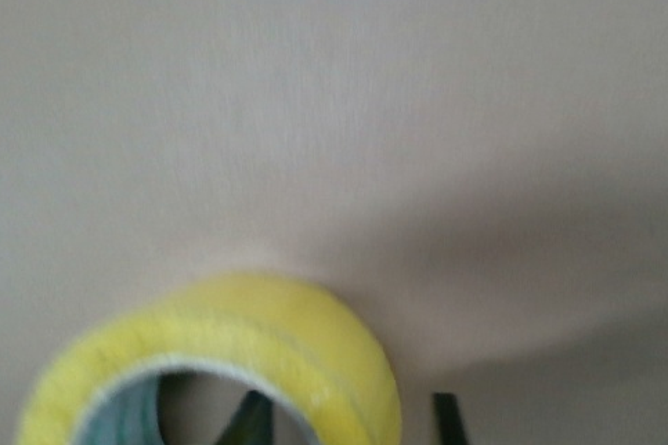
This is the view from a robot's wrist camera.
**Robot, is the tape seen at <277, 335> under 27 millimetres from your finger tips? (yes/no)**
no

